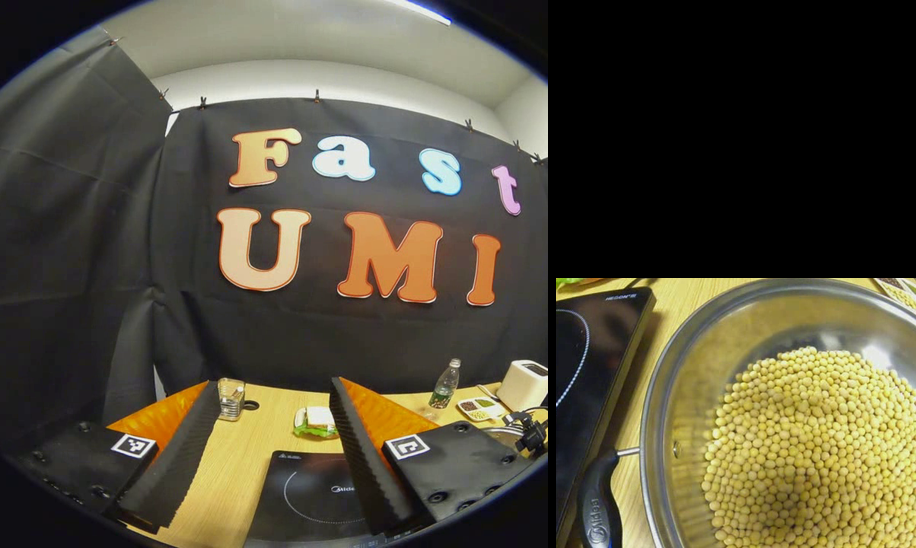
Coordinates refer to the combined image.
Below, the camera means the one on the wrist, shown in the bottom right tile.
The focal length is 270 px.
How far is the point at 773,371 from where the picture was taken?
0.218 metres

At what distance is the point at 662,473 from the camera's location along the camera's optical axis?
13.0 cm

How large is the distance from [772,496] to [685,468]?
0.062m

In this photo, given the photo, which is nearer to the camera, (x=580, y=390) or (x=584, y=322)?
(x=580, y=390)

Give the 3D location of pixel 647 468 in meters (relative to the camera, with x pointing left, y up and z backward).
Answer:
(0.044, -0.032, -0.127)

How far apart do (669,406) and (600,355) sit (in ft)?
0.272

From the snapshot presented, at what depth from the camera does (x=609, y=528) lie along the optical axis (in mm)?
97

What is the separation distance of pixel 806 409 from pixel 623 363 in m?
0.140

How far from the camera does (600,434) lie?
0.512 ft

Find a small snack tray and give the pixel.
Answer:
[899, 291]

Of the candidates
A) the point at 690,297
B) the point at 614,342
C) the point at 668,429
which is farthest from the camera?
the point at 690,297

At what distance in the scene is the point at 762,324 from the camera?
0.694ft

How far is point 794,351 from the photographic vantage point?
22.5 centimetres

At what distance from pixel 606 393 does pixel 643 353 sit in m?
0.097

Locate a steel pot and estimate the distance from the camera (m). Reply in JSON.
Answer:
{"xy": [678, 401], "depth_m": 0.160}

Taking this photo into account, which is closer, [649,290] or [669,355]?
[669,355]

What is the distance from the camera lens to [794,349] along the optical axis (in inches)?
8.93

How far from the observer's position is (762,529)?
0.160 meters

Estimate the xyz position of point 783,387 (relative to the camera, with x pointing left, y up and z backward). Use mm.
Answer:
(-38, 22, -211)
